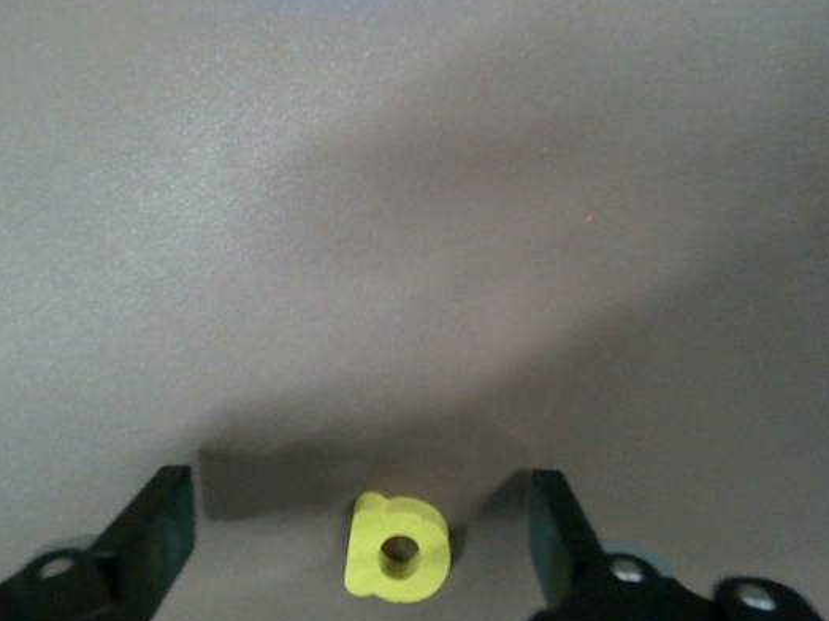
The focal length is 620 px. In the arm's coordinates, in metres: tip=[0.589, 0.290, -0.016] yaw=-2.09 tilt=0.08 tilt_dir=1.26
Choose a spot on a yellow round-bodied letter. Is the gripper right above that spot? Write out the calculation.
Yellow round-bodied letter: pixel (398, 548)
Going straight down, the gripper lands at: (367, 486)
Error right in the image ≈ 0.009 m
Error up in the image ≈ -0.011 m
Image right, in the arm's axes = (cos(yaw), sin(yaw)) = (cos(-2.09), sin(-2.09)) = (-0.496, -0.868)
Image up, in the arm's axes = (-sin(yaw), cos(yaw)) = (0.868, -0.496)
Move = error right · image right + error up · image up = 0.009 · (-0.496, -0.868) + (-0.011) · (0.868, -0.496) = (-0.014, -0.002) m
New position = tip + move = (0.589, 0.290) + (-0.014, -0.002) = (0.575, 0.288) m
Distance to move = √((-0.014)² + (-0.002)²) = 0.014 m
Lined up (within 0.02 m)? 0.014 < 0.02, so yes
